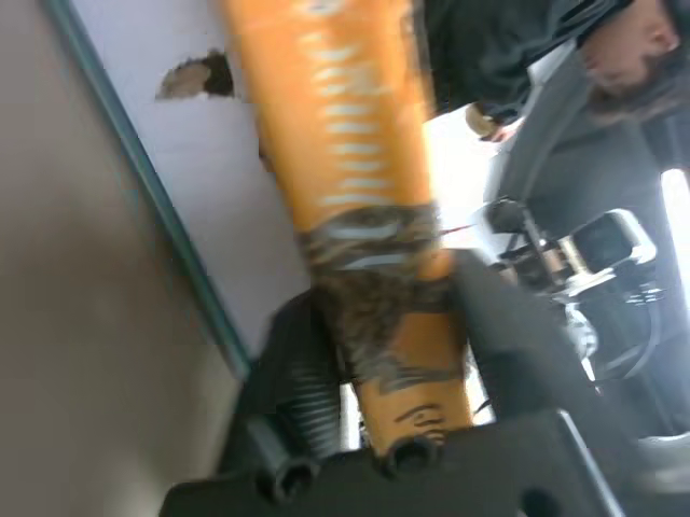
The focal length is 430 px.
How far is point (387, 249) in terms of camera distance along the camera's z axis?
81 millimetres

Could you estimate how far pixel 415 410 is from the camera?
0.090 m

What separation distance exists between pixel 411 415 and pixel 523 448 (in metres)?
0.045

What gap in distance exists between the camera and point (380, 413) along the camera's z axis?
93 mm

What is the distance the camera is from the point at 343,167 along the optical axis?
0.253ft

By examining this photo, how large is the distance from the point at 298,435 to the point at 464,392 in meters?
0.038

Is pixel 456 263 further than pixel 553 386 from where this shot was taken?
Yes

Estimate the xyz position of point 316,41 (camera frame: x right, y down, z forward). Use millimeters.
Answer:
(-5, -38, 72)

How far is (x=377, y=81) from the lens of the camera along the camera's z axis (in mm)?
71

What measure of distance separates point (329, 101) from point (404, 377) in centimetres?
5.7

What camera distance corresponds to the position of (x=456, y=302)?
0.081 metres

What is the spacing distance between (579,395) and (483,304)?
2.2cm

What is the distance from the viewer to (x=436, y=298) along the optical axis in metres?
0.084

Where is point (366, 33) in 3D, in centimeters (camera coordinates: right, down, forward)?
(0.3, -3.7, 6.9)

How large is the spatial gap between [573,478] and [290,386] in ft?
0.145

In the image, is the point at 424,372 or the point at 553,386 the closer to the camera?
the point at 553,386

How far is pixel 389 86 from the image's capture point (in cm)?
7.2

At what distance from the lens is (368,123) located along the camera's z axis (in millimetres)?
74

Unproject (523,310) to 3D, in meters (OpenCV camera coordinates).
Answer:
(0.030, 0.009, 0.072)

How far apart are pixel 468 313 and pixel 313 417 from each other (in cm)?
3.3
